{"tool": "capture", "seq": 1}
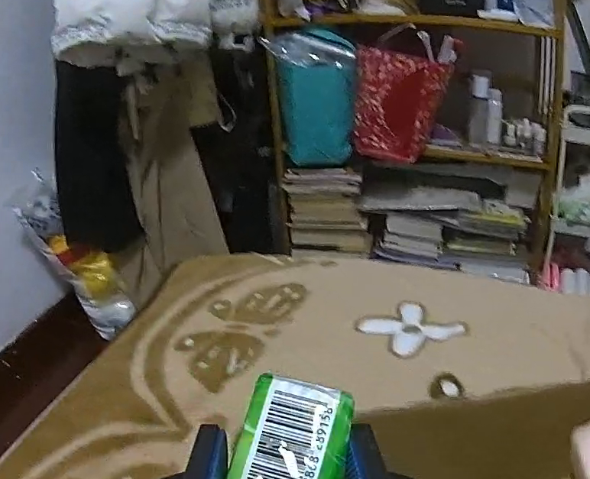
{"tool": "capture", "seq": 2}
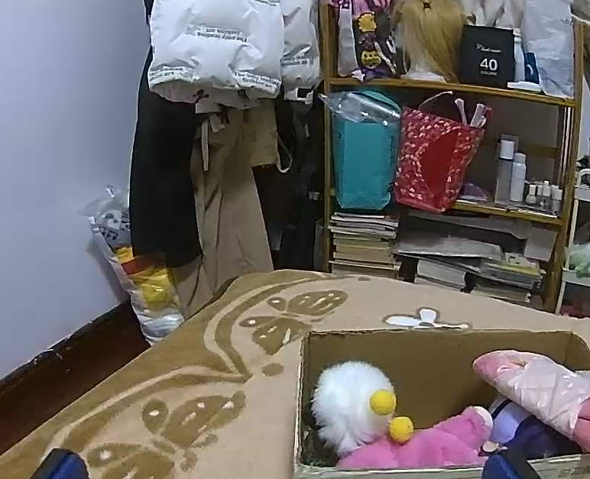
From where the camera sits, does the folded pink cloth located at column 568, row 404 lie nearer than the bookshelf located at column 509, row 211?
Yes.
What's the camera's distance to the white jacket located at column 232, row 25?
The white jacket located at column 232, row 25 sits about 95.2 centimeters away.
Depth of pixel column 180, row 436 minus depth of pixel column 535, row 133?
Estimated -87.5 centimeters.
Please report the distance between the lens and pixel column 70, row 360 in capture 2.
I'd say 123.3 centimeters.
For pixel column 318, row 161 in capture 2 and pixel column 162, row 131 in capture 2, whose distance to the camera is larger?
Looks like pixel column 318, row 161 in capture 2.
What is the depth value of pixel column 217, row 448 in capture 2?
38.3 centimeters or so.
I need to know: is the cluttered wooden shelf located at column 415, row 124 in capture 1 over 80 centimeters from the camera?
Yes.
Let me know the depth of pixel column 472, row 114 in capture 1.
Depth: 108.9 centimeters.
